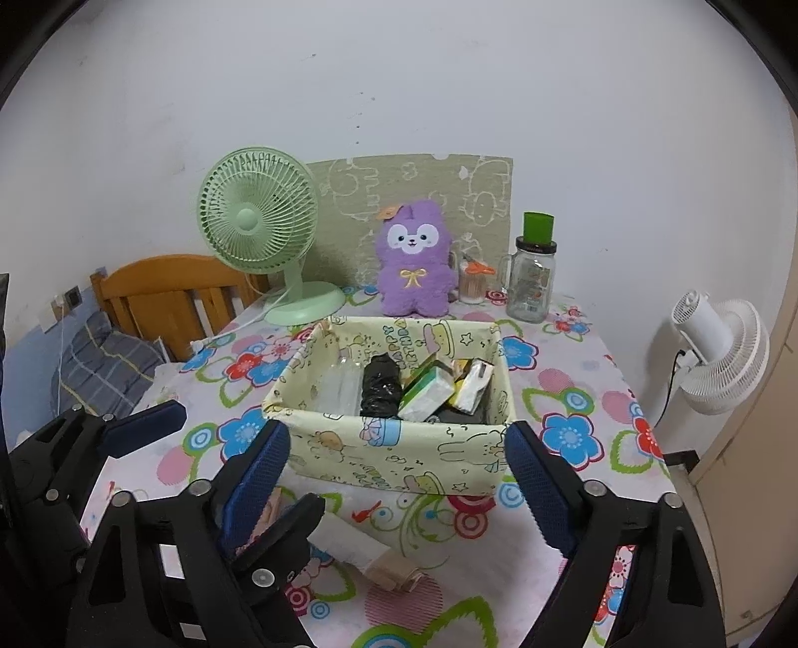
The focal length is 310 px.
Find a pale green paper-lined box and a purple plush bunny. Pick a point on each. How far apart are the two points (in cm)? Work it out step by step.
Pale green paper-lined box: at (378, 453), depth: about 21.6 cm
Purple plush bunny: at (417, 277), depth: about 50.9 cm
Difference in the image plane: about 19.5 cm
Depth difference = 50.9 - 21.6 = 29.3 cm
Straight-line distance = sqrt(difference in the image plane^2 + depth difference^2) = sqrt(19.5^2 + 29.3^2) = 35.2 cm
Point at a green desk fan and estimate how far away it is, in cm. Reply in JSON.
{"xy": [256, 206], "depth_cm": 38.5}
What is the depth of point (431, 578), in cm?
18.4
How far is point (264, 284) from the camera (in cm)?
69.8
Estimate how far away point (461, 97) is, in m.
0.431
